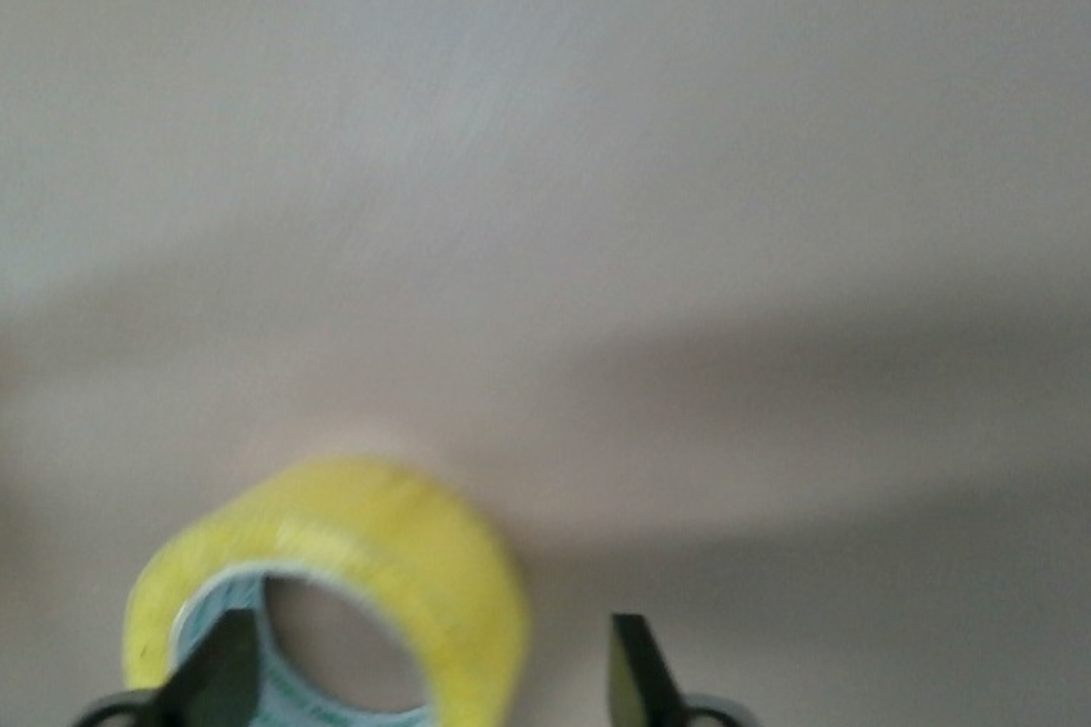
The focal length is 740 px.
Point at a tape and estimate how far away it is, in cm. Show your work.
Location: (367, 528)
Edges: (126, 643), (526, 643)
Size in pixels = 526 - 126 = 400 px
Actual size ≈ 11.4 cm
Depth = focal length × actual size / size in pixels = 740 × 11.4 / 400 = 21.1 cm
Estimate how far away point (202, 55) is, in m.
0.228
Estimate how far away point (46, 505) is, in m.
0.274
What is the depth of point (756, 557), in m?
0.213
